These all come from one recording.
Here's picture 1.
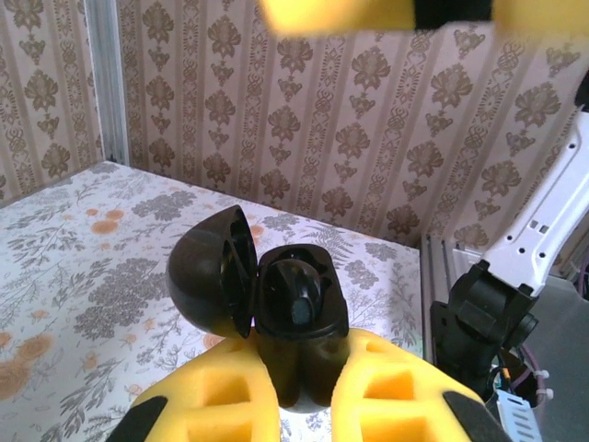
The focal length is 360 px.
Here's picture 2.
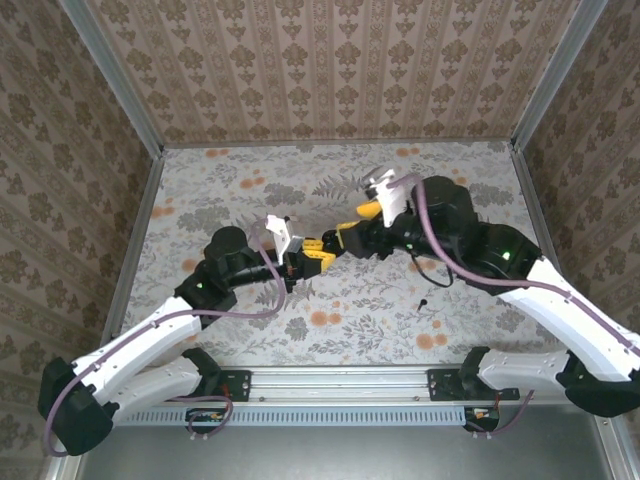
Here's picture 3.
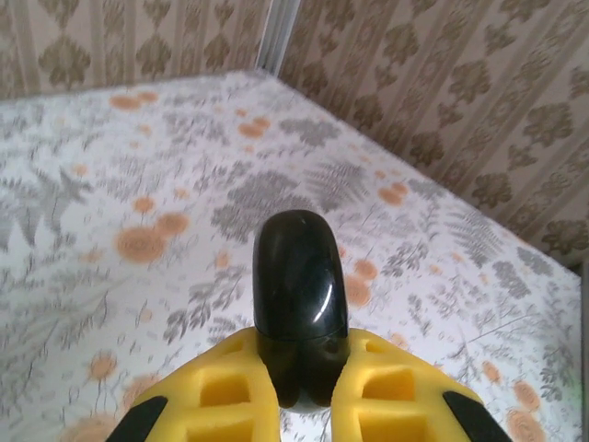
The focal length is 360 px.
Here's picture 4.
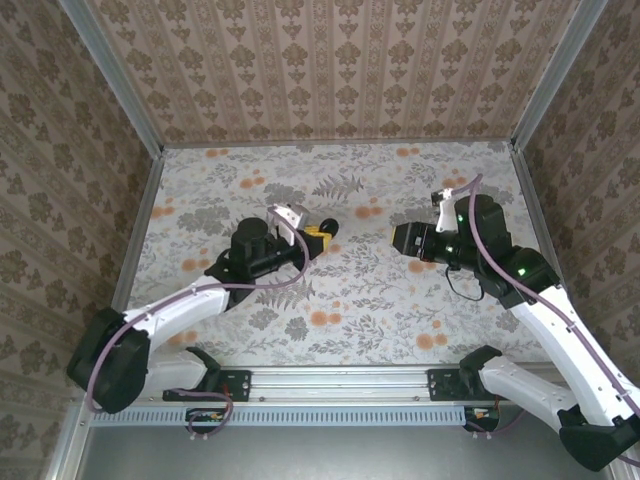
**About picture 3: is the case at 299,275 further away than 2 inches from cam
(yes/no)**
Yes

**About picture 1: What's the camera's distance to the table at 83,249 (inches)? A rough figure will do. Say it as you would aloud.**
Twenty-one inches

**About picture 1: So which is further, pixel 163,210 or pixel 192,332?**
Pixel 163,210

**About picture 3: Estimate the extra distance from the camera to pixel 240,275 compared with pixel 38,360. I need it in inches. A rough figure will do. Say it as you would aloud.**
Four inches

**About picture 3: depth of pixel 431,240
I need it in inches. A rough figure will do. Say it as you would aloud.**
Twenty inches

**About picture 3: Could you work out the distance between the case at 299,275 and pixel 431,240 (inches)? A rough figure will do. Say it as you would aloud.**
Nineteen inches

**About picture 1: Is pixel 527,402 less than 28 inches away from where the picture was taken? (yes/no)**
Yes

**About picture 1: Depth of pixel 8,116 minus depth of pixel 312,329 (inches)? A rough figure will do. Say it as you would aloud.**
Twenty-one inches

